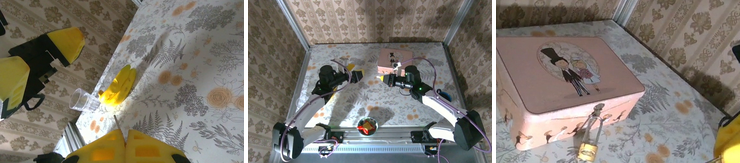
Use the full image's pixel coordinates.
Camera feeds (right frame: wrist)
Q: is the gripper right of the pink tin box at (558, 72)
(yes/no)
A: yes
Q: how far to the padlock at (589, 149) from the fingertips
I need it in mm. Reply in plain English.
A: The gap from the gripper tips to the padlock at (589, 149) is around 328 millimeters.
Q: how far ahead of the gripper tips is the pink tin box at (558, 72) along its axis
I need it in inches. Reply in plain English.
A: Counting only the direction the gripper points, the pink tin box at (558, 72) is ahead of the jaw tips by 12.0 inches.
